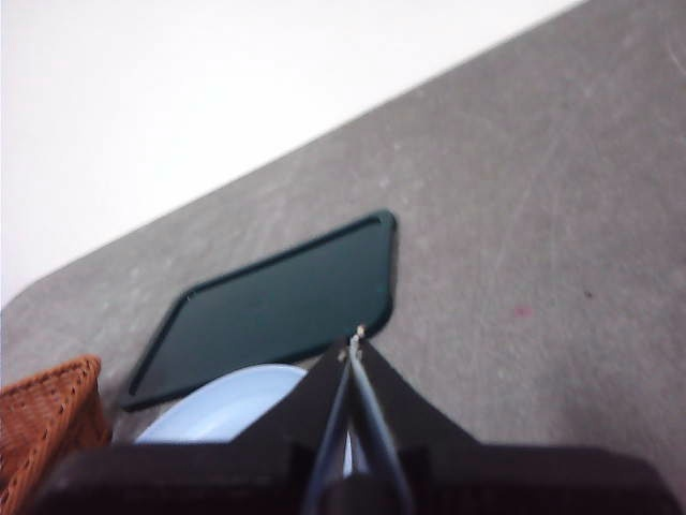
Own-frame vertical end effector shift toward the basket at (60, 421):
down
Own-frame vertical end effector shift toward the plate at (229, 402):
down
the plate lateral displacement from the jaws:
left by 8.8 cm
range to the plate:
34.8 cm
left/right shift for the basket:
left by 20.6 cm
